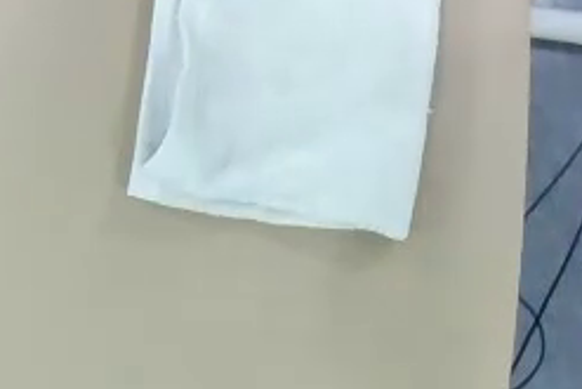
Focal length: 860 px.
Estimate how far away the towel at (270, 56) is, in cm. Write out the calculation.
Physical span ≈ 17.2 cm
Edge pixels: (152, 41), (433, 79)
Span in the image = sqrt((433 - 152)^2 + (79 - 41)^2) = 284 px
Depth = focal length * physical span / span in the image = 860 * 17.2 / 284 = 52.1 cm
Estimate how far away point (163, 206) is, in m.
0.515
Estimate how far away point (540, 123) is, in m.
1.388
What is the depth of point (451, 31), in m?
0.510
